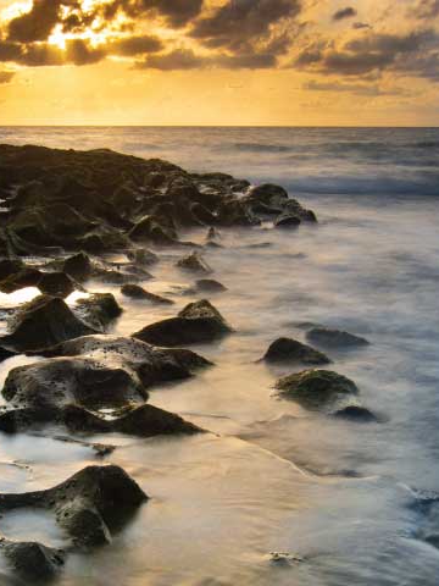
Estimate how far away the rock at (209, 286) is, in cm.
771.9
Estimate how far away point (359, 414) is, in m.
4.277
